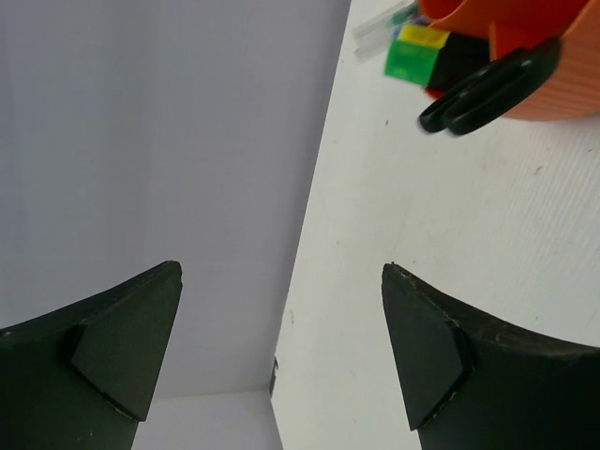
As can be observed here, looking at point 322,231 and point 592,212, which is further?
point 322,231

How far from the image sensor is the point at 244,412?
0.898 metres

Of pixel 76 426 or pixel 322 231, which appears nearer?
pixel 76 426

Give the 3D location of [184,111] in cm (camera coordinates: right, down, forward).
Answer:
(-18.8, -20.3, 63.3)

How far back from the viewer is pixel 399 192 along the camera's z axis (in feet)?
1.433

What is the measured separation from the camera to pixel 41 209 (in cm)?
63.2

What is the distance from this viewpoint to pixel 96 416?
88mm

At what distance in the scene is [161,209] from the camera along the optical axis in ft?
2.279

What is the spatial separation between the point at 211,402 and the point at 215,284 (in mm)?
333

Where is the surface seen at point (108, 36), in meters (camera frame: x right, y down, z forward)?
(-0.283, -0.295, 0.558)

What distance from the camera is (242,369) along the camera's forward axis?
92.2 centimetres

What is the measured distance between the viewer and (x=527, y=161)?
0.914 feet

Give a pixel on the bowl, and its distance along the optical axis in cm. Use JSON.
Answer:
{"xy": [553, 89], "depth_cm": 18.8}

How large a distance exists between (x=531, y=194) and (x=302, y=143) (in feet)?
1.606

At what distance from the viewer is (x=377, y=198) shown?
48.3 centimetres

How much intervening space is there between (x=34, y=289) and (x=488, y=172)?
0.773 meters

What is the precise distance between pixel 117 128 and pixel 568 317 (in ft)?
2.125

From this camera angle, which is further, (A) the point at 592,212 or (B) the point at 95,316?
(A) the point at 592,212
